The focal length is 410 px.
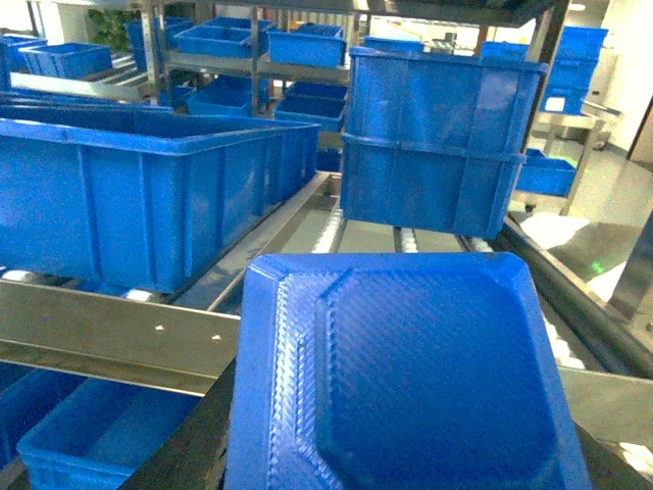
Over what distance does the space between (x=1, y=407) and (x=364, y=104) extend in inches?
34.72

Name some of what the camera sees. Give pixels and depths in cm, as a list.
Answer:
- long blue bin (154, 195): 41.6 cm
- bottom shelf (116, 330): 40.5 cm

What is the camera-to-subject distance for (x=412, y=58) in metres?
0.733

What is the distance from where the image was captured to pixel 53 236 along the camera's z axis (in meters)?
0.445

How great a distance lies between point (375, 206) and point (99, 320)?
0.564 meters

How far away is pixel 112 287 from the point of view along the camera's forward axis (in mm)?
473

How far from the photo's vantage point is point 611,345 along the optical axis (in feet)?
1.521

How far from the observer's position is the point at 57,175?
1.368 feet

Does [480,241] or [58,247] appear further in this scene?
[480,241]

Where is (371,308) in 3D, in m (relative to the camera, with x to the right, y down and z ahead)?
(0.006, 0.009, 0.066)

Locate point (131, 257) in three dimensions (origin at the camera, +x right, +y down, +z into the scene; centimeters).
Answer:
(-22.3, 0.3, 44.5)

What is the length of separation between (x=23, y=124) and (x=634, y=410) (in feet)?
2.068

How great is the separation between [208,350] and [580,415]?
0.361 meters

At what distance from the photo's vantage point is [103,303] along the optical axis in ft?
1.294

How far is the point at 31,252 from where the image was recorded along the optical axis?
0.459 meters

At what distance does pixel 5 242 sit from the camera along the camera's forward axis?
0.457 m

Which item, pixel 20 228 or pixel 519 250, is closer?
pixel 20 228

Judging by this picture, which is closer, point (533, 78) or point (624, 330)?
point (624, 330)
